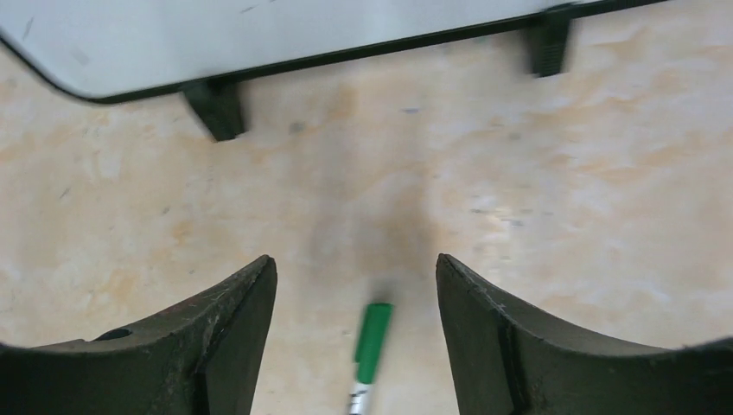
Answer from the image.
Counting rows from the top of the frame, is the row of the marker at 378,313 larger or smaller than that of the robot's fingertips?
Larger.
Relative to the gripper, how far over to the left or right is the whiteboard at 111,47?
104 millimetres to the left.
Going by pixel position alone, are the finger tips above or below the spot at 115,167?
Below.
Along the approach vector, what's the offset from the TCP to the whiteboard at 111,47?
73 millimetres.
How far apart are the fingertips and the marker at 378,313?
50 millimetres.
